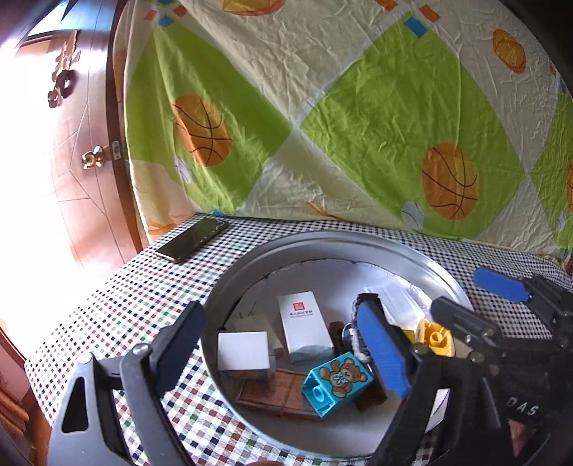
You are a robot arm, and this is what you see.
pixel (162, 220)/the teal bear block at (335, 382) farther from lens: pixel (162, 220)
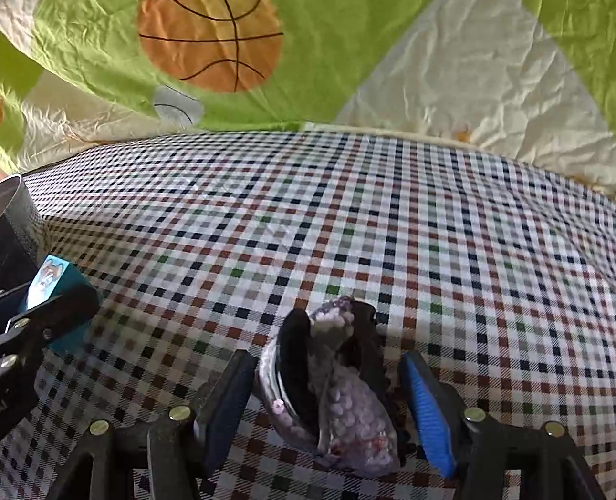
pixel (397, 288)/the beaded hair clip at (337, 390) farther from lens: pixel (397, 288)
